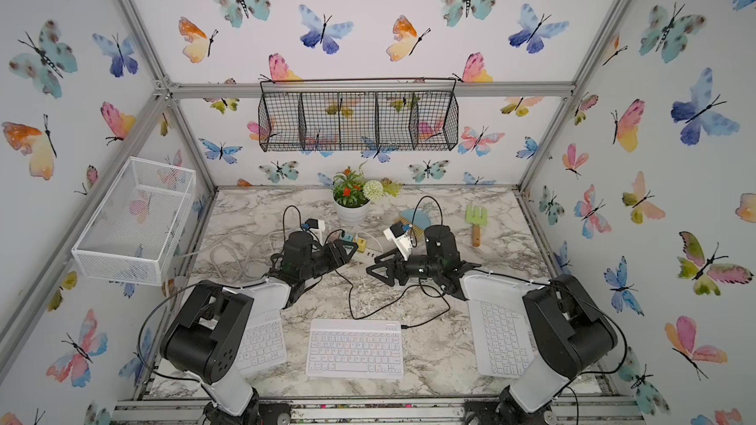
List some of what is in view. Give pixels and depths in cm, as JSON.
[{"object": "potted artificial plant", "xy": [352, 195], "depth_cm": 100.6}]
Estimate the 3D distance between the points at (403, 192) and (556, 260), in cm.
56.1
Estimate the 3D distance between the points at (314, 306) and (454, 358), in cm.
39.8
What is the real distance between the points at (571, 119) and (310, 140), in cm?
82.5
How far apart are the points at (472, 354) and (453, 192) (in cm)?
59.2
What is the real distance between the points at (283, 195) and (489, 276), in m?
0.807
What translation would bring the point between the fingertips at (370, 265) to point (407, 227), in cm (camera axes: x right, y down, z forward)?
8.6, -10.1, -6.7
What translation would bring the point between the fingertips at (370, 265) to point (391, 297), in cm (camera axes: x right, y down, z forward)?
6.9, 10.6, 9.7
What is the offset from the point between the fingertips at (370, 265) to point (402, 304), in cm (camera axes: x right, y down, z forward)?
9.7, 12.3, 8.2
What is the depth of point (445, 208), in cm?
117.8
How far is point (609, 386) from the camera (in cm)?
84.7
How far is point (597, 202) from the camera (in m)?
0.901
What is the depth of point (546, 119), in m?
1.046
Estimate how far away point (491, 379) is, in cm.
81.6
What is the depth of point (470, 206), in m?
1.180
